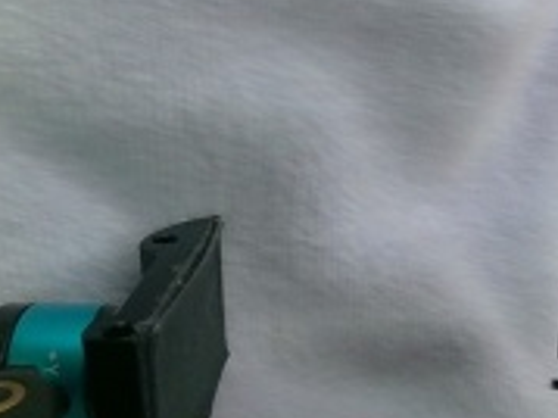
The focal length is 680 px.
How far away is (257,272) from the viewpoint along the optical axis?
0.417ft

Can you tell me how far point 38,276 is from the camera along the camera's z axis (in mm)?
112

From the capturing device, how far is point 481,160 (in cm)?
16.0

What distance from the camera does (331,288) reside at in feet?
0.426

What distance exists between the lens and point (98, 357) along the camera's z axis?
75 millimetres

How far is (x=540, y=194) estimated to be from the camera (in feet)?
0.532

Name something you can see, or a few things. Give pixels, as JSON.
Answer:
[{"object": "towel", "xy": [341, 82]}]

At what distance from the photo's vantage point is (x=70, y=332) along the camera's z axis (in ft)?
0.271
